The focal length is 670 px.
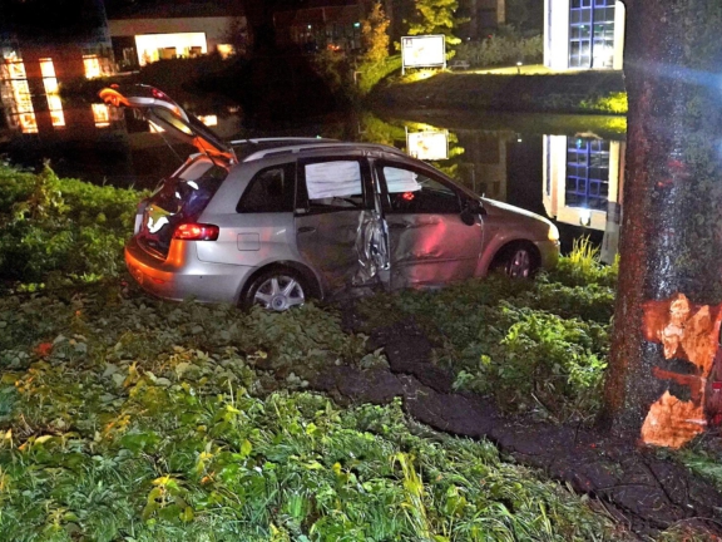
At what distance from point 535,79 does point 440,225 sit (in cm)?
2496

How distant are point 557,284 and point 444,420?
3.08 meters

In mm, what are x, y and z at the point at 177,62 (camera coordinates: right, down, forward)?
(-12059, -13767, 44897)

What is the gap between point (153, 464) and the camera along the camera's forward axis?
3.10 meters

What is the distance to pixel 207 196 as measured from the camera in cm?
604

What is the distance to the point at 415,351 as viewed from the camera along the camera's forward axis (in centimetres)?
516

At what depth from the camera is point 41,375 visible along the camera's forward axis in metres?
3.99

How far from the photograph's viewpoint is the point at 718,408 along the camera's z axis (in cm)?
367

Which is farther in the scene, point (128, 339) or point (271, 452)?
point (128, 339)

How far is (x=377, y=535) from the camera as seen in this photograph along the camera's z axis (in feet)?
8.67

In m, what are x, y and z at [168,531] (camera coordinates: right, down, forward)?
(-0.76, 1.03, 2.70)

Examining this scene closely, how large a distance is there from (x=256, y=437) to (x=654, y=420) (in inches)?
87.4

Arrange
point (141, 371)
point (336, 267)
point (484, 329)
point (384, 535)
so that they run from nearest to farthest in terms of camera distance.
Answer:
1. point (384, 535)
2. point (141, 371)
3. point (484, 329)
4. point (336, 267)

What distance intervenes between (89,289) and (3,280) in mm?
1540

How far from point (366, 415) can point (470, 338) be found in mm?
1854

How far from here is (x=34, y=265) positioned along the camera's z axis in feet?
26.6

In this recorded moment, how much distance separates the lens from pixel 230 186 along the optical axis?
5948 millimetres

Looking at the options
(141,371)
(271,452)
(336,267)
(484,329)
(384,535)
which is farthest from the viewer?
(336,267)

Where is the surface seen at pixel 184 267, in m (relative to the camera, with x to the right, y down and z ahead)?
(-1.51, -0.03, 5.87)

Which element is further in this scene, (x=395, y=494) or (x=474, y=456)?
(x=474, y=456)

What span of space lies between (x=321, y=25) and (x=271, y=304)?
42.0 metres

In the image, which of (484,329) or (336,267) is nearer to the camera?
(484,329)

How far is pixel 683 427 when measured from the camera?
367 centimetres
